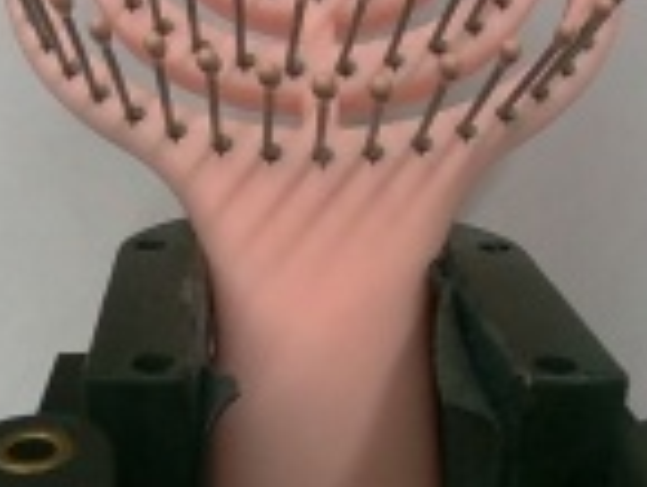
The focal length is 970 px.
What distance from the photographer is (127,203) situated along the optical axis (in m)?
0.157

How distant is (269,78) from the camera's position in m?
0.102

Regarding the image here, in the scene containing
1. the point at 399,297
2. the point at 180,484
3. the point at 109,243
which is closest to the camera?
the point at 180,484

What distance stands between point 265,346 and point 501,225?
61 millimetres

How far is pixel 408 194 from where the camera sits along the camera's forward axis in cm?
10.3

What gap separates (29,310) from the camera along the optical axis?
0.487ft

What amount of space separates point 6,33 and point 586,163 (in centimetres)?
10.5

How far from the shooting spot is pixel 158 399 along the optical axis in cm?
7.8

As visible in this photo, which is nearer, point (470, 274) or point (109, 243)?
point (470, 274)

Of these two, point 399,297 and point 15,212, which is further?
point 15,212

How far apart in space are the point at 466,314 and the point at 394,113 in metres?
0.025

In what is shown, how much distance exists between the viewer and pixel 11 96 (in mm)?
171

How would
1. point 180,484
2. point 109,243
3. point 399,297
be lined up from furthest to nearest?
point 109,243
point 399,297
point 180,484

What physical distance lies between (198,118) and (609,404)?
5.1 cm

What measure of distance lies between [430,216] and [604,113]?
64mm

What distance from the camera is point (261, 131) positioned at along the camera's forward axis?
0.340 ft

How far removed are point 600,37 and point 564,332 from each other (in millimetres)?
38

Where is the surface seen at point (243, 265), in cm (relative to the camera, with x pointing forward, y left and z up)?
(10.1, 0.8, -0.2)

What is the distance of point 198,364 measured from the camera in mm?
83

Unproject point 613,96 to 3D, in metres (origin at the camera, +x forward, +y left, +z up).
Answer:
(0.157, -0.045, 0.022)

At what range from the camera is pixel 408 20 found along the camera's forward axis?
0.353 ft

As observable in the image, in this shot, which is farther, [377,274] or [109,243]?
[109,243]

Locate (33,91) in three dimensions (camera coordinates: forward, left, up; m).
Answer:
(0.171, 0.051, 0.027)
